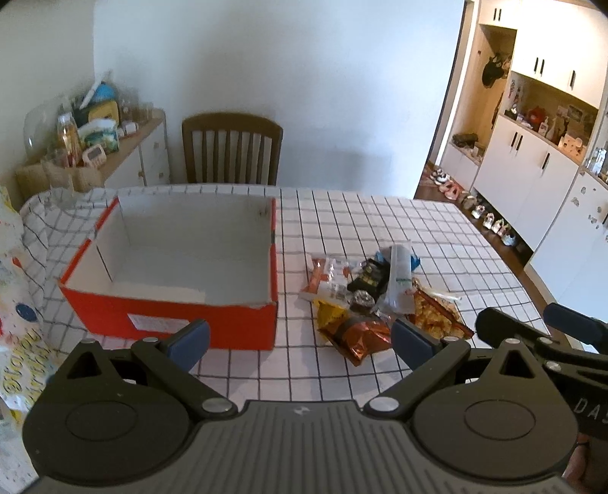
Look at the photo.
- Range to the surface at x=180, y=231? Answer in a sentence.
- The range from the camera to the surface at x=180, y=231 is 18.0 in.
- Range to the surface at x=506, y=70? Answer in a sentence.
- The range from the camera to the surface at x=506, y=70 is 72.7 in.
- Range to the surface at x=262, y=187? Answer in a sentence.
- The range from the camera to the surface at x=262, y=187 is 26.0 in.
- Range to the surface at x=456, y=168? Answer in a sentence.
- The range from the camera to the surface at x=456, y=168 is 100.9 in.
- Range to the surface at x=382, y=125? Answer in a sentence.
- The range from the camera to the surface at x=382, y=125 is 46.7 in.
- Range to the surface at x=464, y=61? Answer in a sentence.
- The range from the camera to the surface at x=464, y=61 is 80.1 in.
